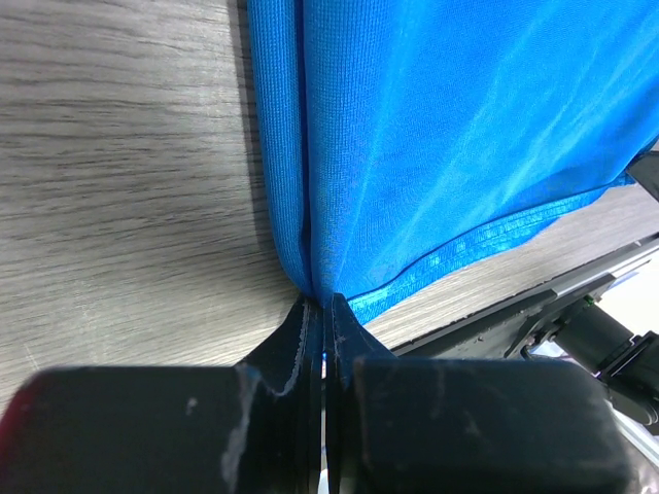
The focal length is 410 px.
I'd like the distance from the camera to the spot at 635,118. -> Roughly 8.3 in from the viewpoint.
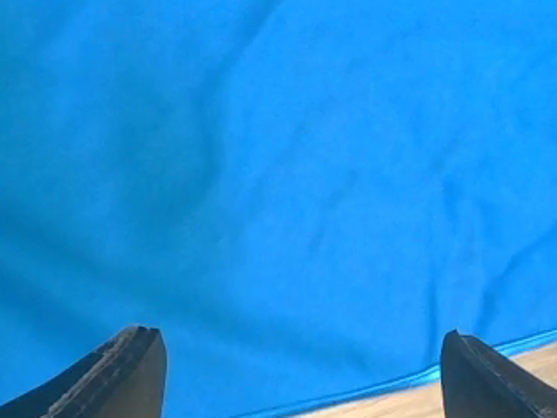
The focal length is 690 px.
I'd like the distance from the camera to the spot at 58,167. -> Roughly 10.0 in from the viewpoint.
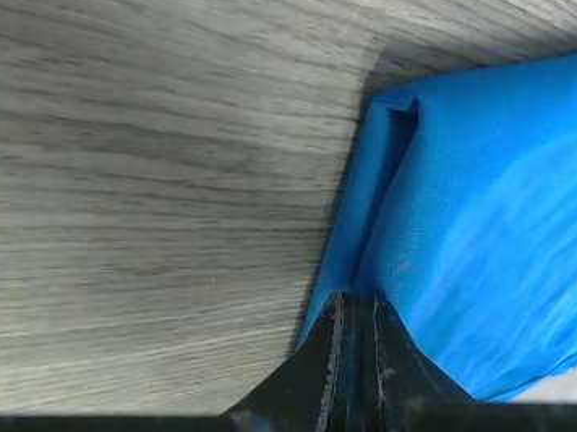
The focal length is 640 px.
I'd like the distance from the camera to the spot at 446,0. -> Roughly 4.7 in from the viewpoint.
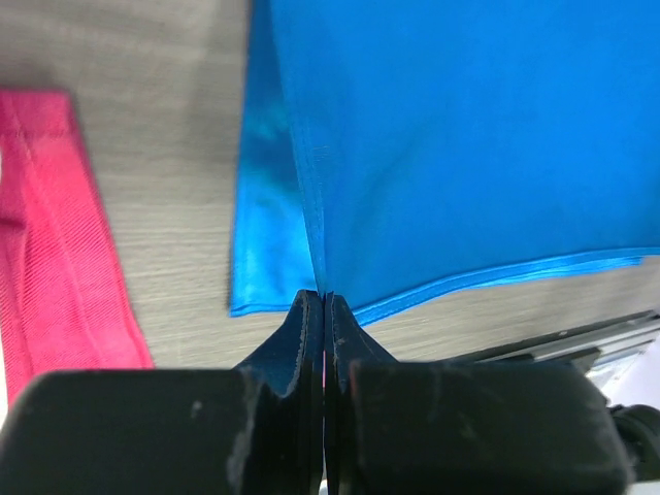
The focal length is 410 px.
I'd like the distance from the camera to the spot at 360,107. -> Roughly 8.0 in from the viewpoint.
